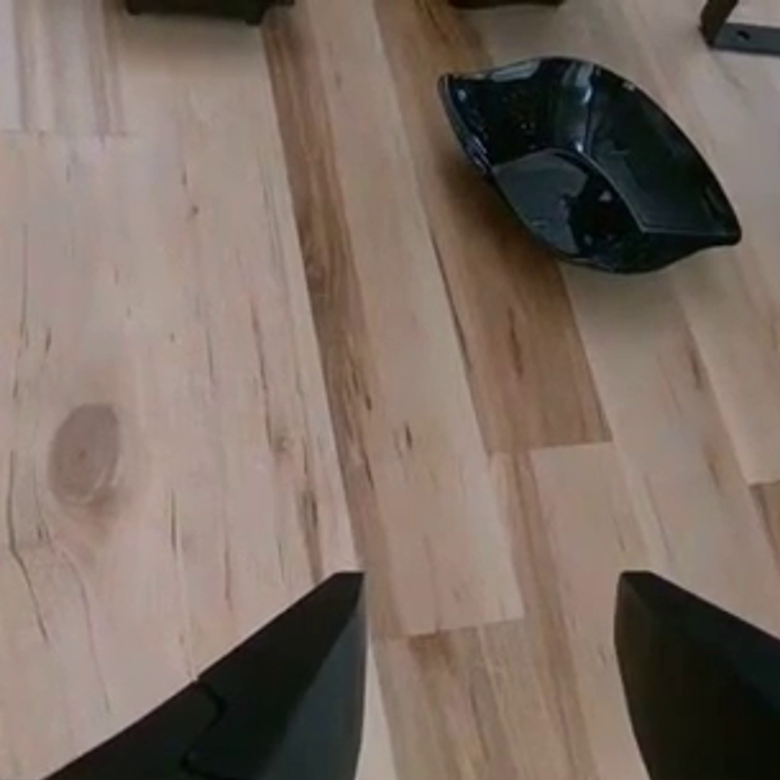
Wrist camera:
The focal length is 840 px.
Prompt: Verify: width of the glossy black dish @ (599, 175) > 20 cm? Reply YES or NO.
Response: NO

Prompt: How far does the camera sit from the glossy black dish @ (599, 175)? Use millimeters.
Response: Around 285 mm

